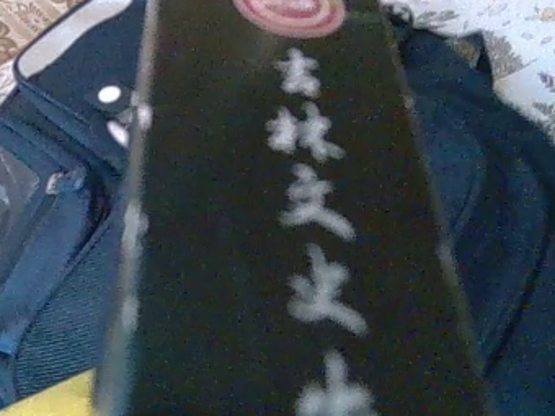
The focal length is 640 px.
Seen from the camera, the spot at (x=248, y=157) lies at a depth of 6.3 centimeters.
Between the spot at (x=59, y=372) and the spot at (x=343, y=85), the one closer to the camera is the spot at (x=343, y=85).
The distance between the lens and the spot at (x=72, y=97) is 40.8 centimeters.
The spot at (x=268, y=144) lies at roughly 6.4 centimeters from the camera.
From the viewpoint, the spot at (x=511, y=77) is farther than the spot at (x=299, y=8) by approximately 31.5 centimeters.
The segment joining the spot at (x=343, y=85) and the spot at (x=248, y=157) has a length of 1.6 centimeters.
